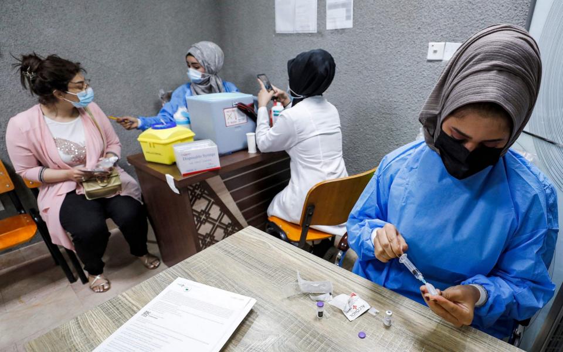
Question: Let me know whether the gold handbag @ <102, 181> is farther from the camera than 3.7 m. Yes or no?
Answer: no

Question: What's the camera's distance to the black trousers @ <97, 228>?
Answer: about 1.91 m

Question: The black face mask @ <464, 157> and the yellow sharps container @ <163, 141>: which of them is farther from the lens?
Answer: the yellow sharps container

Question: How much distance separates the camera from the cardboard syringe box @ <196, 156>?
Answer: about 1.59 m

Question: Please report the distance between the lens and the point at <5, 64>.
Answer: about 2.04 m

Question: Please tell me the depth of the point at <315, 199> as seen from the camera.
Answer: about 1.50 m

